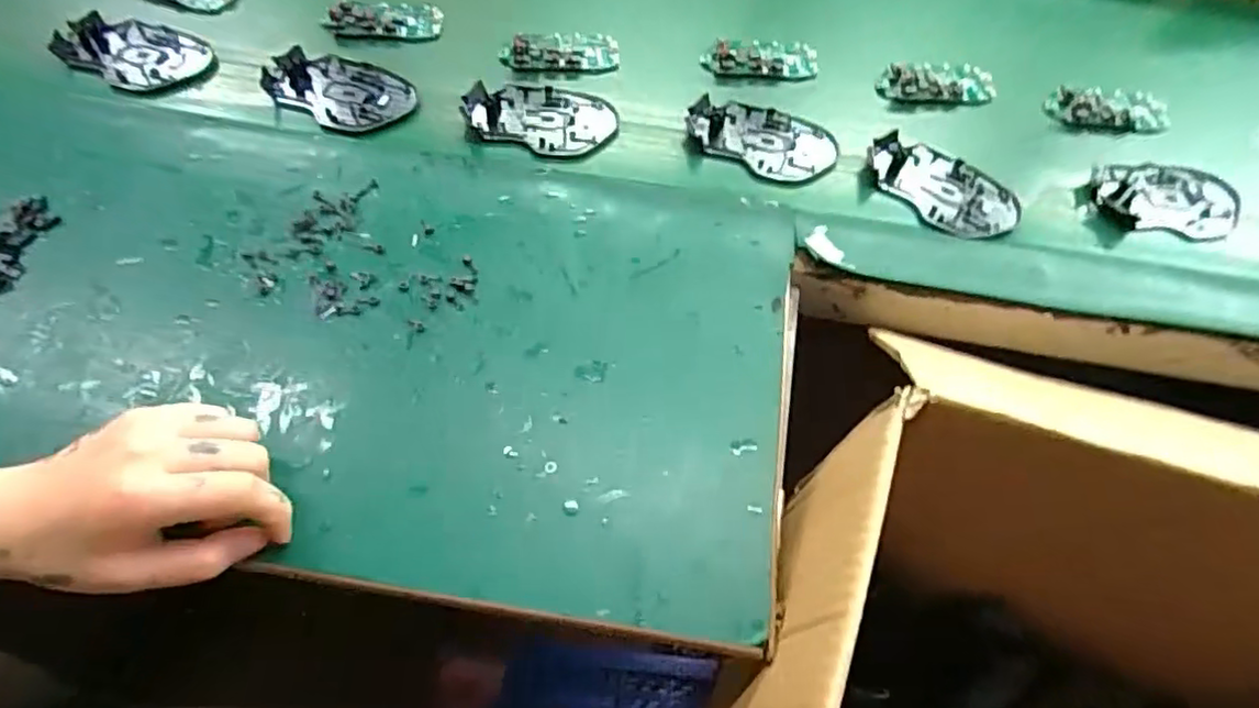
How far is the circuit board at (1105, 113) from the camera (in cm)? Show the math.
Edges: (1042, 106), (1168, 116)
Actual size ≈ 10.6 cm
Size in the image = √((1168 − 1042)² + (116 − 106)²) = 126 px
Focal length ≈ 680 px
Distance = focal length × actual size / size in the image = 680 × 10.6 / 126 = 57.2 cm
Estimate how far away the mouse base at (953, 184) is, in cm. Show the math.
Edges: (867, 151), (1017, 226)
Actual size ≈ 12.6 cm
Size in the image = √((1017 − 867)² + (226 − 151)²) = 168 px
Distance = focal length × actual size / size in the image = 680 × 12.6 / 168 = 51.0 cm
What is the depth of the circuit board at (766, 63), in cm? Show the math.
Edges: (700, 57), (818, 63)
Actual size ≈ 10.2 cm
Size in the image = √((818 − 700)² + (63 − 57)²) = 118 px
Distance = focal length × actual size / size in the image = 680 × 10.2 / 118 = 58.8 cm
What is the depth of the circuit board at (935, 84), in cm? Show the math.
Edges: (874, 87), (996, 90)
Actual size ≈ 10.3 cm
Size in the image = √((996 − 874)² + (90 − 87)²) = 122 px
Distance = focal length × actual size / size in the image = 680 × 10.3 / 122 = 57.4 cm
